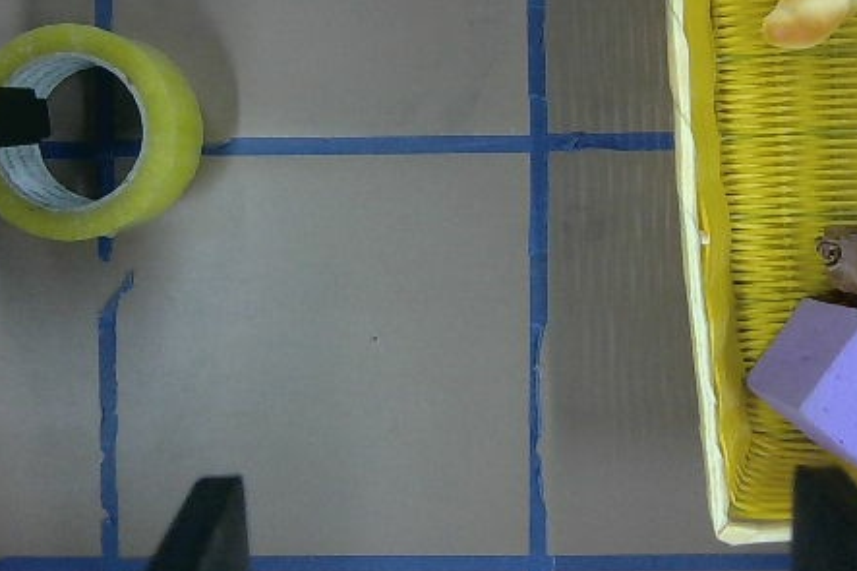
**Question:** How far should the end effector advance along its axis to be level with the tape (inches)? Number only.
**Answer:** 11.7

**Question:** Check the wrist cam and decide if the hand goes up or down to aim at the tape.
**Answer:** up

